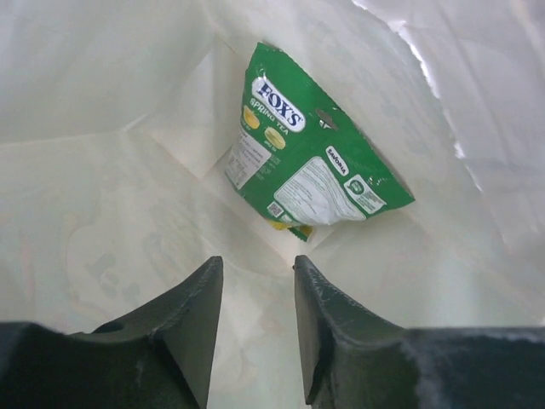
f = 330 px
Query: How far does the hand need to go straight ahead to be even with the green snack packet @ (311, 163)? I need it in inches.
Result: Around 3.9 in forward.
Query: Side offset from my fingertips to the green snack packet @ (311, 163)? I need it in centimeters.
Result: Around 3.3 cm right.
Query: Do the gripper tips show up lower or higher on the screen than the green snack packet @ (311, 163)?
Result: The gripper tips are lower in the camera image.
